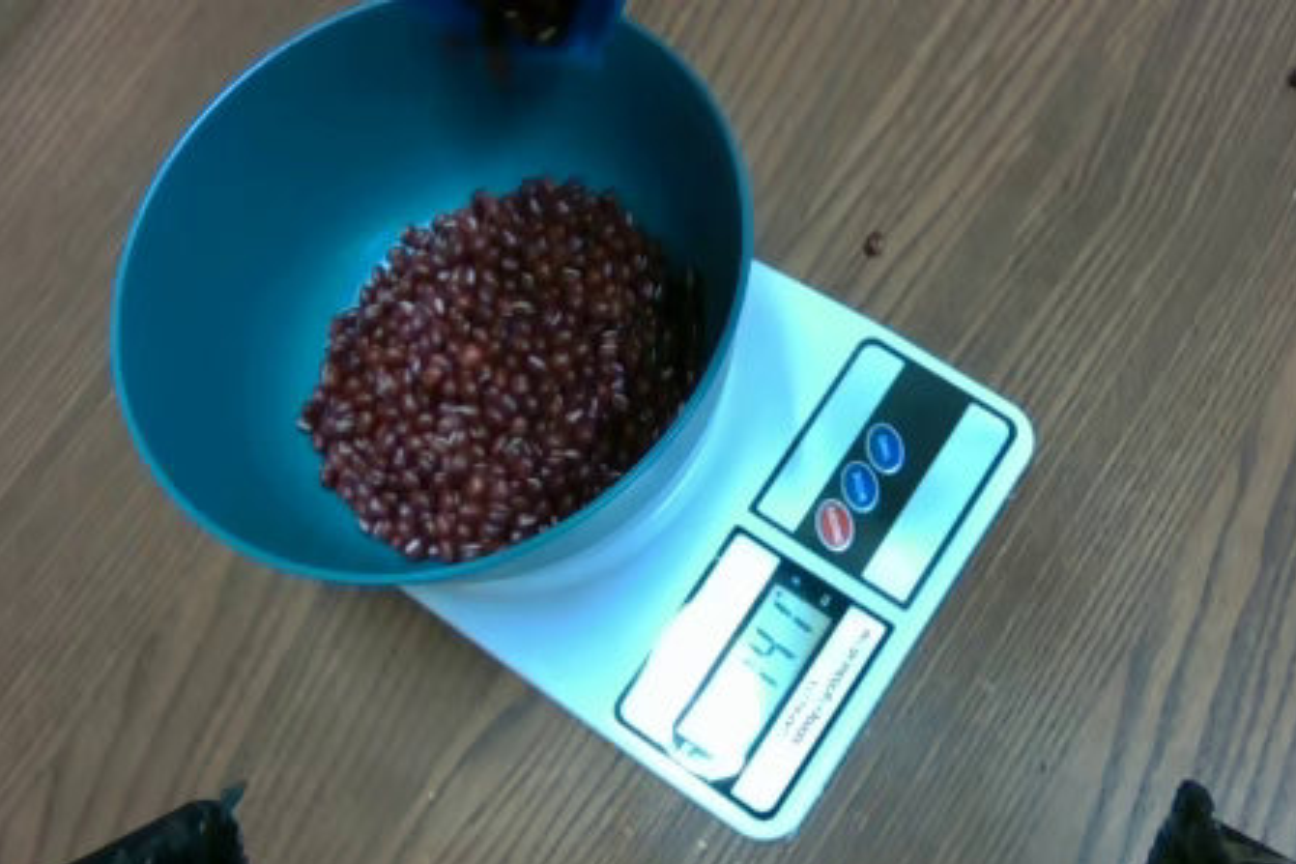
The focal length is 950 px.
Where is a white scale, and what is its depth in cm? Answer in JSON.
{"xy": [717, 633], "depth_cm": 27.8}
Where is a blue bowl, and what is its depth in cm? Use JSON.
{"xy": [349, 143], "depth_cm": 28.3}
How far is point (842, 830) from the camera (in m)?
0.275
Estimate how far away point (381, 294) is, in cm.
29.2
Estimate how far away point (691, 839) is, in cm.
28.1
